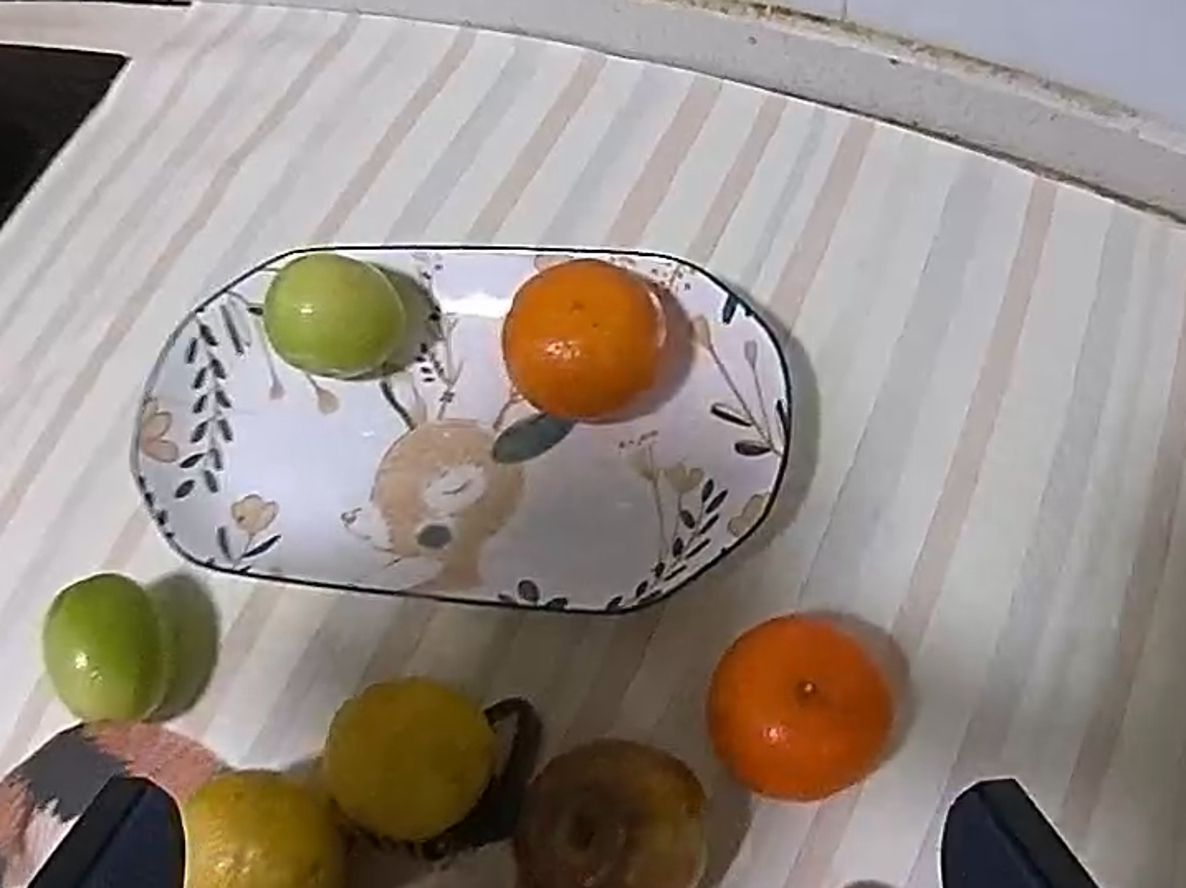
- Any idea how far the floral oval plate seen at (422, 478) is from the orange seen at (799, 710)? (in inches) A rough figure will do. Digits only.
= 7
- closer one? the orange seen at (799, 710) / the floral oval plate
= orange
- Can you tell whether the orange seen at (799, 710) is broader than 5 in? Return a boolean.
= False
